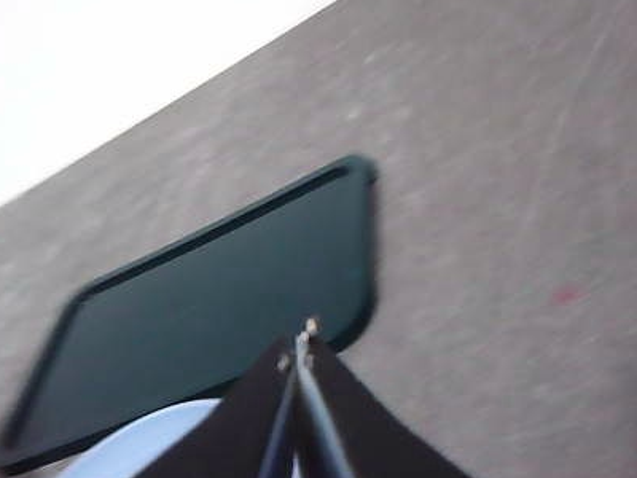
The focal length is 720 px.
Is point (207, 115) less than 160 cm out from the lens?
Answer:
yes
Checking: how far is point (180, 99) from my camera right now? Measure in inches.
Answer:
31.8 in
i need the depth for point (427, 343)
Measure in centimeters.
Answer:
31.6 cm
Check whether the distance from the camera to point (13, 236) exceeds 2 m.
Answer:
no
